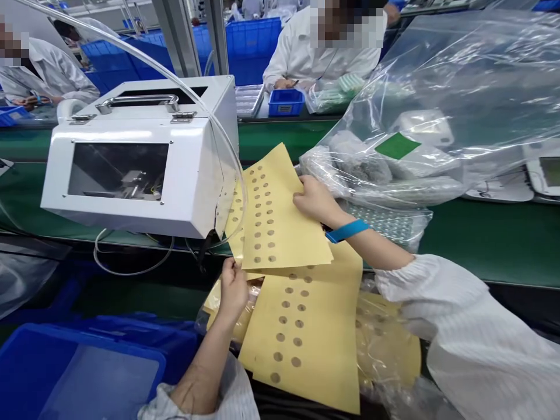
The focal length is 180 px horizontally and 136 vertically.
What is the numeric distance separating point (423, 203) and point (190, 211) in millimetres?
405

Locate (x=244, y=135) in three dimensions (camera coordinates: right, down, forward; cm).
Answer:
(-16.6, -46.0, 82.6)

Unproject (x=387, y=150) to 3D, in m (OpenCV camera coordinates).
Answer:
(0.171, -0.133, 0.374)

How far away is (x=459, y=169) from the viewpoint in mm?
551

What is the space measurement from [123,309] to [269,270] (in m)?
1.243

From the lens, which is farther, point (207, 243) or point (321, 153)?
point (321, 153)

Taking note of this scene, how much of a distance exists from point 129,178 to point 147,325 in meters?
0.820

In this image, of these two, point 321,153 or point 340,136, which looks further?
point 340,136

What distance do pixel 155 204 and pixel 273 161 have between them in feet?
1.081

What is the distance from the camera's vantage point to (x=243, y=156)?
2.903ft

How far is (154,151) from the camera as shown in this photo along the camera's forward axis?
0.178 metres

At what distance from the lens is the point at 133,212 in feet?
0.562

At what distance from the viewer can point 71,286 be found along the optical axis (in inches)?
24.79

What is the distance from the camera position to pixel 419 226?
421 mm

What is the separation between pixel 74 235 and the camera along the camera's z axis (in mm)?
327

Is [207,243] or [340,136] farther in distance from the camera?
[340,136]

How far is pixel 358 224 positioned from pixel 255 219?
7.38 inches

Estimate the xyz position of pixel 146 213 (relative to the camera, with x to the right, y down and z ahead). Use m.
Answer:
(-0.149, 0.005, 0.173)

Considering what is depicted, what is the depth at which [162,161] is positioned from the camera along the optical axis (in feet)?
0.586

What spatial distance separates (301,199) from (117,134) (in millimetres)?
294

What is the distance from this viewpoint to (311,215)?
1.075 feet
